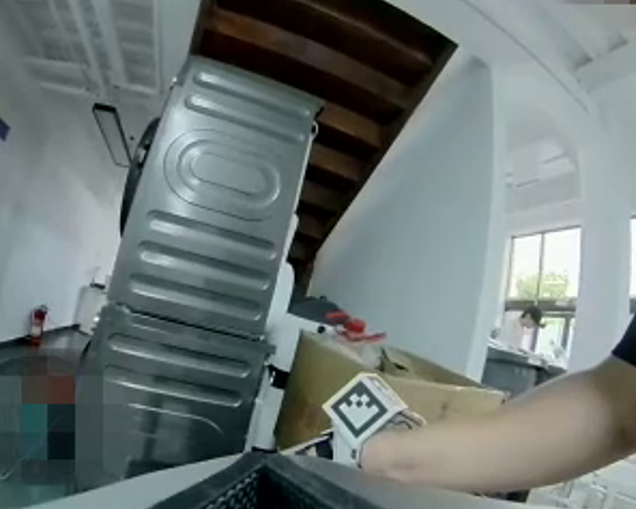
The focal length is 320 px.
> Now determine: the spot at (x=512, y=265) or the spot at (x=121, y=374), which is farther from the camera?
the spot at (x=512, y=265)
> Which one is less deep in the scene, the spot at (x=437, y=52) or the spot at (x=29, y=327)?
the spot at (x=437, y=52)
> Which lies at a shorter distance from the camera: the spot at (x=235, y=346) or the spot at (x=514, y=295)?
the spot at (x=235, y=346)
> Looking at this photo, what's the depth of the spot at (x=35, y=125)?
approximately 2.07 metres
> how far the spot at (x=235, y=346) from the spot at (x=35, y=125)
approximately 2.81 metres
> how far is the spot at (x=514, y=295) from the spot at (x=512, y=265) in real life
approximately 0.49 metres
